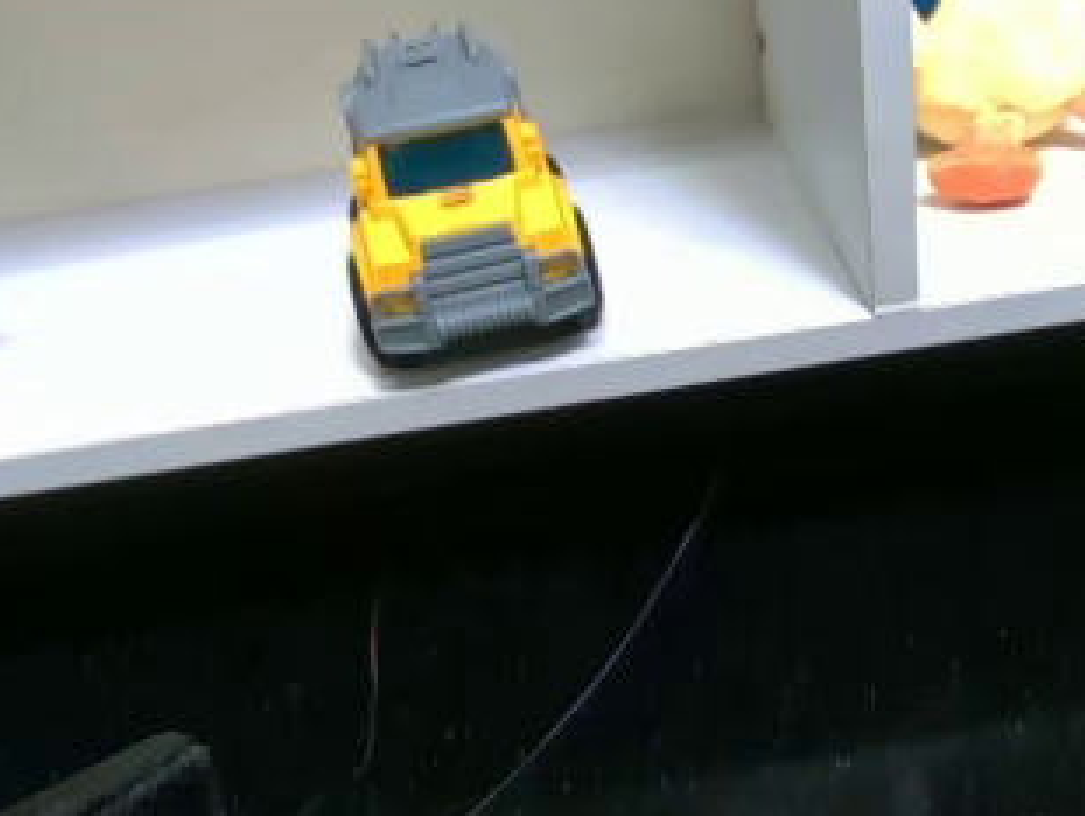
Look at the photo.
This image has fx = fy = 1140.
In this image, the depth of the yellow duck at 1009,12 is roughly 0.342 m.
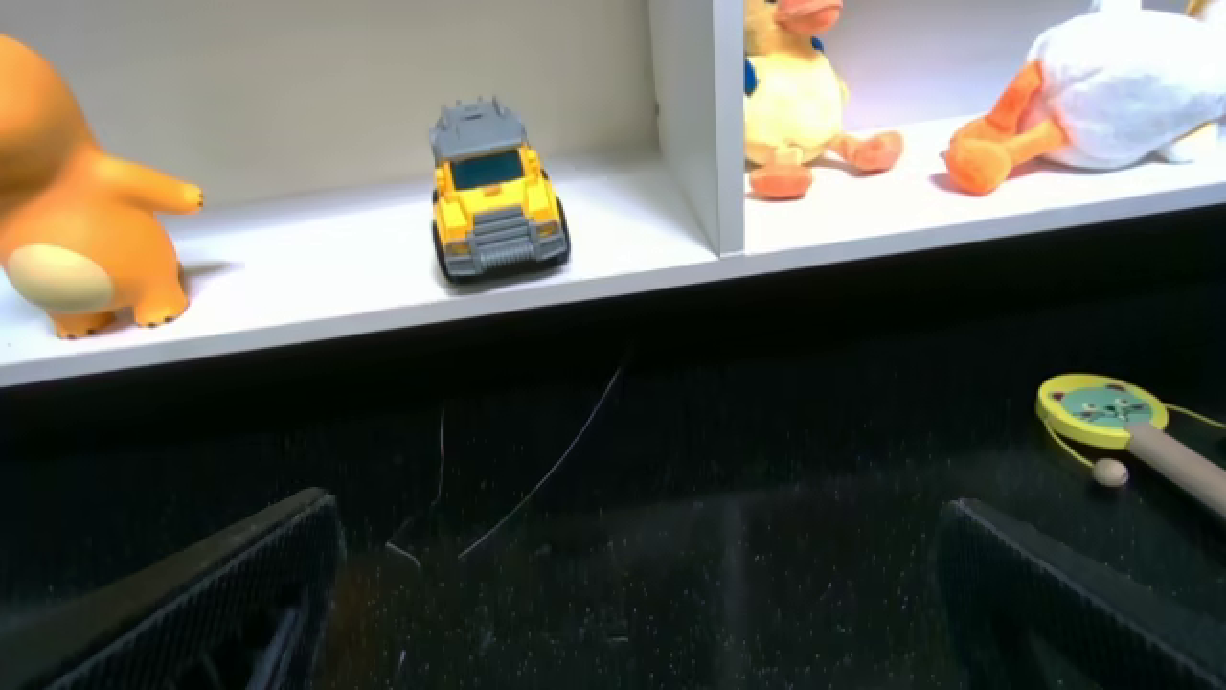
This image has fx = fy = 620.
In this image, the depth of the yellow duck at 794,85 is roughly 0.339 m.
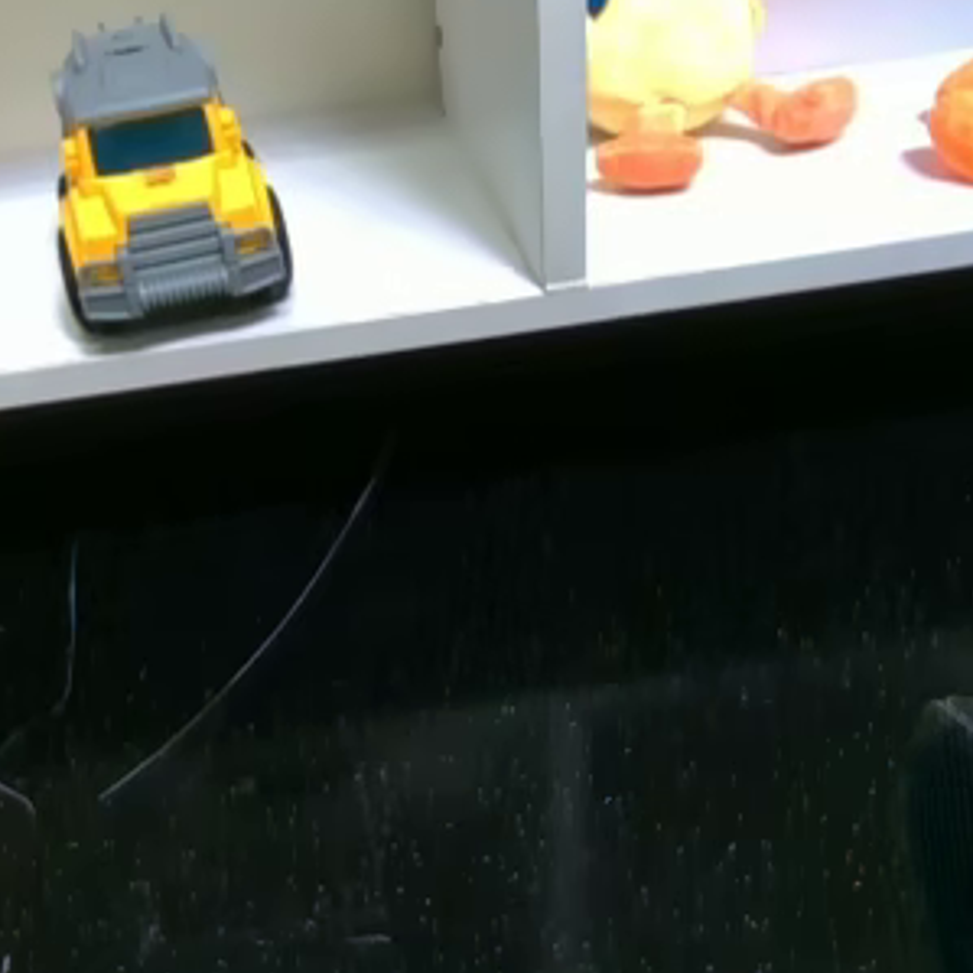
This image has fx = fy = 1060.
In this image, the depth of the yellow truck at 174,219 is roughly 0.285 m.
